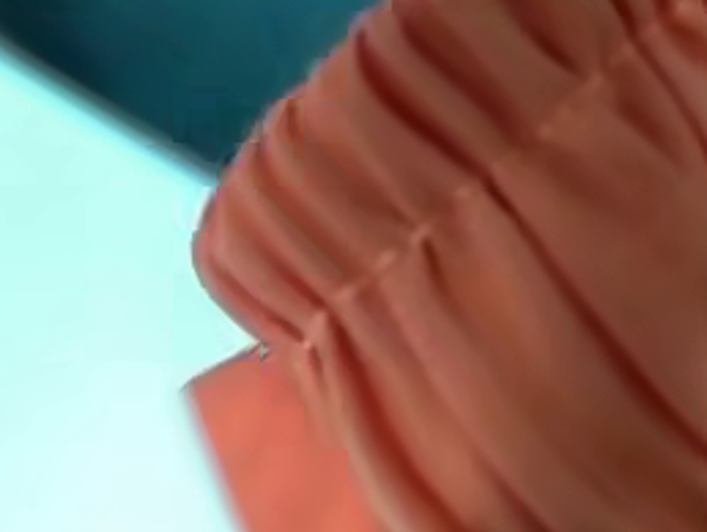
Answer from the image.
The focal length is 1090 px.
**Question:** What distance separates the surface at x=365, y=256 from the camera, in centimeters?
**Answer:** Depth: 6.9 cm.

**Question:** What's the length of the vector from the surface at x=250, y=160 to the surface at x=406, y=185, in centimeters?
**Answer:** Around 1.1 cm.

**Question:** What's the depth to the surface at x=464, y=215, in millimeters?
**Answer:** Close to 67 mm.

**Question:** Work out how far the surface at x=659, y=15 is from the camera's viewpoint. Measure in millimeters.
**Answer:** The depth is 64 mm.

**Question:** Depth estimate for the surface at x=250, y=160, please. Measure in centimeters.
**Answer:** The camera is 7.1 cm from the surface at x=250, y=160.

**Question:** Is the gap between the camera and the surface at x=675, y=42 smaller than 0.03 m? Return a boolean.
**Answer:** False

